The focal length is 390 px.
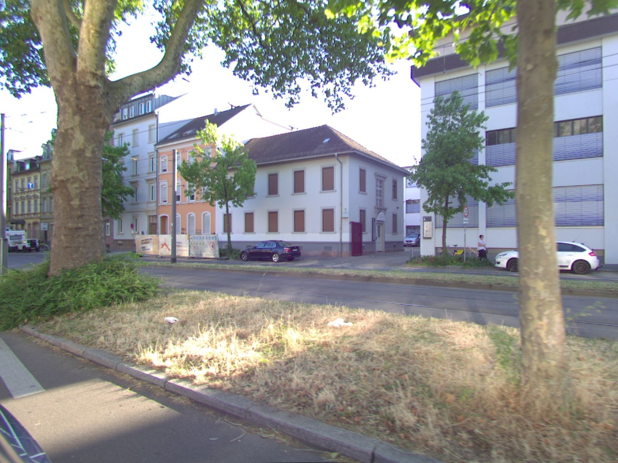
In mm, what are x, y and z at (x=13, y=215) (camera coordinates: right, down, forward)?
(-50063, -2719, 65753)

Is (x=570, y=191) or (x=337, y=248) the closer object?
(x=570, y=191)

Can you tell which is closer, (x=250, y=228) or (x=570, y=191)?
(x=570, y=191)

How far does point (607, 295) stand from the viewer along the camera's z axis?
387 inches

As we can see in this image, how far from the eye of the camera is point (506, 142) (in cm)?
2372

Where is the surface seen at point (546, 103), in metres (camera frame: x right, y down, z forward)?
(1.57, -0.82, 2.54)

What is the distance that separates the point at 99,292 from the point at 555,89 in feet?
24.0

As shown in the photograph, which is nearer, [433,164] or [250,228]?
[433,164]

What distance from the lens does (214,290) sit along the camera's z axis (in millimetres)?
11440

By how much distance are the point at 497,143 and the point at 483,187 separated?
29.6 feet

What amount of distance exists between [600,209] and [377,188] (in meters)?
16.8

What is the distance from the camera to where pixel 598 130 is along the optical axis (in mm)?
24087

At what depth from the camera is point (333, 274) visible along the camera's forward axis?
14.7 metres

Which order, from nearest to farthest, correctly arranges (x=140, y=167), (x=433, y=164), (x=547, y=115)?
1. (x=547, y=115)
2. (x=433, y=164)
3. (x=140, y=167)

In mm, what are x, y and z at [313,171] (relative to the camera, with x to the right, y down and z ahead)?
(405, -4767, 31341)

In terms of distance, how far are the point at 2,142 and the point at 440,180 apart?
1941 centimetres

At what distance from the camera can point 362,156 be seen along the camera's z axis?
29774 mm

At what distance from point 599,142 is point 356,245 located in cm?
1637

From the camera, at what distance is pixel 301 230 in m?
32.1

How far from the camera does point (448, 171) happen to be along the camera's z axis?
19.0 meters

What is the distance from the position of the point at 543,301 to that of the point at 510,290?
6.37ft

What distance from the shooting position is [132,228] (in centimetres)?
3957

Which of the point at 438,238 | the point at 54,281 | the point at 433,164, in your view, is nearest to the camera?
the point at 54,281
